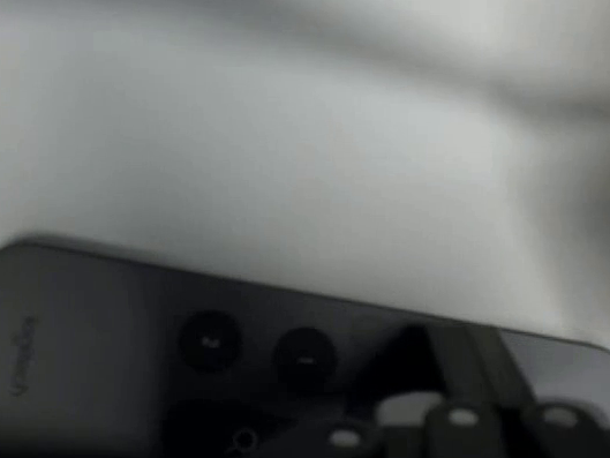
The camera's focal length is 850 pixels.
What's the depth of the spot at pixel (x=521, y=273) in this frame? roughly 184 millimeters
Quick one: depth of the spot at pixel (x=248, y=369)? roughly 175 millimeters
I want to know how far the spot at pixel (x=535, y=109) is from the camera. roughly 185 millimeters
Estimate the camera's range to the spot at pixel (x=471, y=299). roughly 183 millimeters
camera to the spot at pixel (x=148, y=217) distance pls roughly 180 millimeters
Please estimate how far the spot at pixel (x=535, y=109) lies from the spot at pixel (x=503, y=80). roughly 9 millimeters
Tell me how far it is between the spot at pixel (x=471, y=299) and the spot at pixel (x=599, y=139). roughly 44 millimeters
